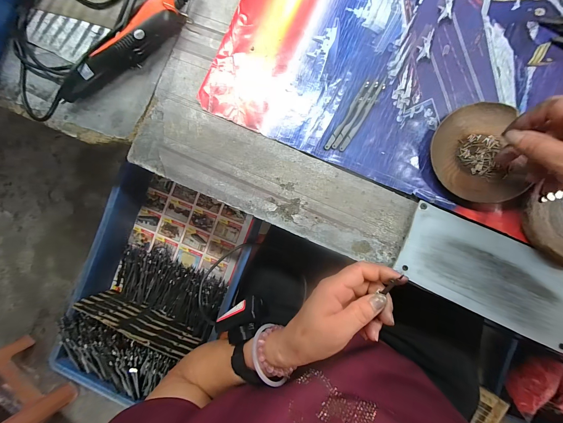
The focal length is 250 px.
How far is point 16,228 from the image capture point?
3.604 feet

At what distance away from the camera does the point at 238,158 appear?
33.4 centimetres

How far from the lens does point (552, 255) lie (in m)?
0.266

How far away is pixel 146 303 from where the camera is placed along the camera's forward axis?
51.9 centimetres

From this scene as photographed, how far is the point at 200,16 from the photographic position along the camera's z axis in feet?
1.145

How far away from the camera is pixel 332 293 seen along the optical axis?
243 mm

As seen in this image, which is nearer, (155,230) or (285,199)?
(285,199)

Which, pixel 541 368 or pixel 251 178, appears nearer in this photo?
pixel 251 178

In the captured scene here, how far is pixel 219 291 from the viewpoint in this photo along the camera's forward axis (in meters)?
0.475

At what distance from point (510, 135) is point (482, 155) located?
0.048 m

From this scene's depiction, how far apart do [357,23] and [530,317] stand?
1.338 feet

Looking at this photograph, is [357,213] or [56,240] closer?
[357,213]

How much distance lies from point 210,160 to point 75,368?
0.488 meters

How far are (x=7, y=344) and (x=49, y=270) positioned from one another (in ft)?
1.168

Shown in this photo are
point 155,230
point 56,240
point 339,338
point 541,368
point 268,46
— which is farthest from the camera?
point 56,240

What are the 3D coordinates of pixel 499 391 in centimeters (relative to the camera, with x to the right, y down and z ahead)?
(70.6, 58.4, 80.1)

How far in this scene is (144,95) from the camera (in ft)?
1.156

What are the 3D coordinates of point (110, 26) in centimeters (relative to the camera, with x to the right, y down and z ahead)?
(-25.1, -27.1, 36.2)

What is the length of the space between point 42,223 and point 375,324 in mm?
1359

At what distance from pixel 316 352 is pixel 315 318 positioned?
0.032 metres

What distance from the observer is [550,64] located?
0.949 ft

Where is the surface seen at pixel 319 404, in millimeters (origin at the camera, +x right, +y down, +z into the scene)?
(42, 214, 273)

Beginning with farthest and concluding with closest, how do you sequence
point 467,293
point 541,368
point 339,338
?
1. point 541,368
2. point 467,293
3. point 339,338
